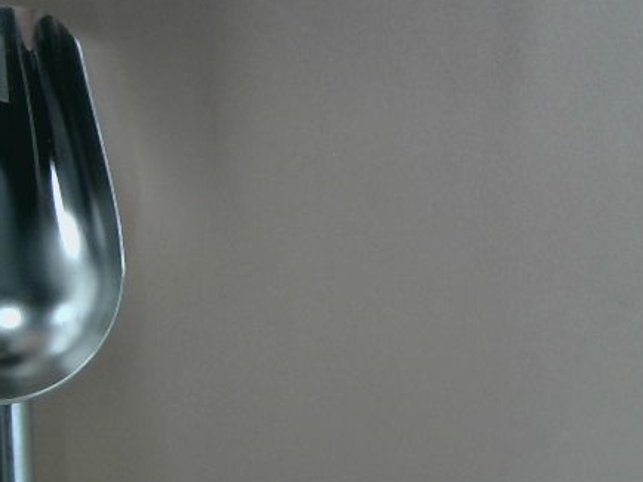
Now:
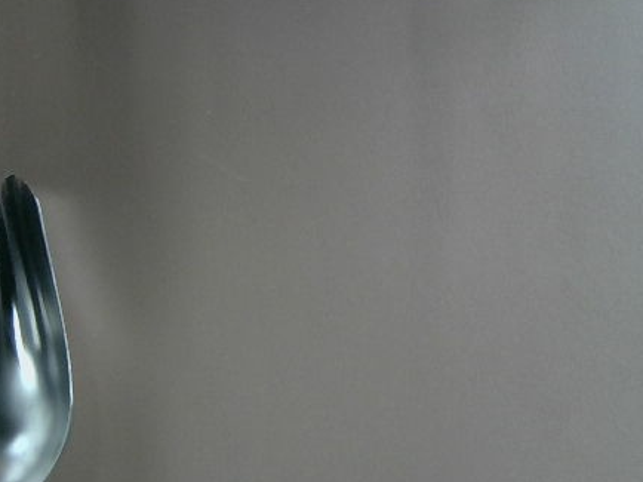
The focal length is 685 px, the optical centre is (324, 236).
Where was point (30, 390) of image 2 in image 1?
[72, 256]
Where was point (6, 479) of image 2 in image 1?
[51, 350]
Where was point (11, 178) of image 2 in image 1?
[46, 19]
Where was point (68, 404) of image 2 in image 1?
[120, 272]
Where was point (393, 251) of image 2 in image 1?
[467, 119]
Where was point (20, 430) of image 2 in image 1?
[62, 299]
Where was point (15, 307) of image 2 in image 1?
[54, 165]
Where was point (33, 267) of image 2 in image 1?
[74, 122]
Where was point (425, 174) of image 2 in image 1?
[511, 31]
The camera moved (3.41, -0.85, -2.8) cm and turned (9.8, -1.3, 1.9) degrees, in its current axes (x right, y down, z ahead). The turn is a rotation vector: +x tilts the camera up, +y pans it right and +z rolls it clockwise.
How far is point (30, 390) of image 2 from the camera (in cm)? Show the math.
In image 1: (72, 256)
Lens distortion: small
With the camera's turn undone = (72, 256) rotated by (-9.8, 1.3, -1.9) degrees = (87, 383)
Parallax in x = 87 - 30 = 57 px
Pixels from centre = 87 - 324 = -237 px
Depth = (focal length · move right - pixels from centre · move ahead) / parallax = (685 · 3.41 - (-237) · (-2.8)) / 57 = (2335.85 - 663.6) / 57 = 1672.25 / 57 = 29.3 cm
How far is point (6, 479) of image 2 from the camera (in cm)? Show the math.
In image 1: (51, 350)
Lens distortion: small
With the camera's turn undone = (51, 350) rotated by (-9.8, 1.3, -1.9) degrees = (63, 483)
Parallax in x = 63 - 6 = 57 px
Pixels from centre = 63 - 324 = -261 px
Depth = (focal length · move right - pixels from centre · move ahead) / parallax = (685 · 3.41 - (-261) · (-2.8)) / 57 = (2335.85 - 730.8) / 57 = 1605.05 / 57 = 28.2 cm
